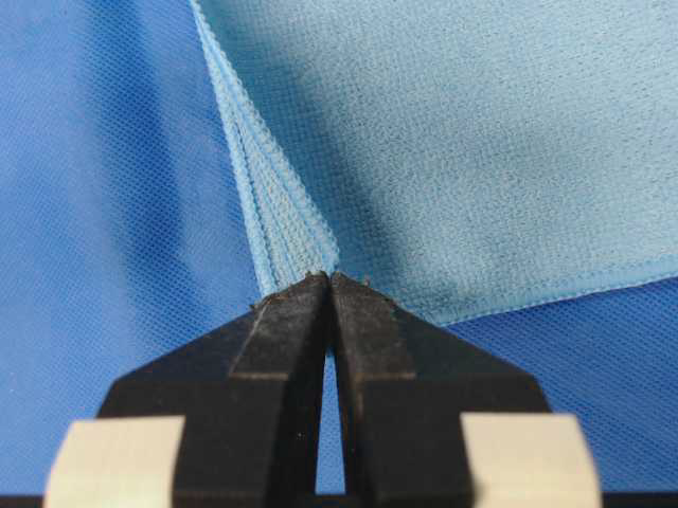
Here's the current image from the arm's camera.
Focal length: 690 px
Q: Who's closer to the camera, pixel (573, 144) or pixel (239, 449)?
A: Pixel (239, 449).
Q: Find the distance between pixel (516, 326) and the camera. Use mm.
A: Approximately 186 mm.
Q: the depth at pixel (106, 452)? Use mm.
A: Approximately 73 mm.
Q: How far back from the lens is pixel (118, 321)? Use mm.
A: Approximately 204 mm.
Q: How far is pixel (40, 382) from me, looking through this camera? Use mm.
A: Approximately 208 mm.
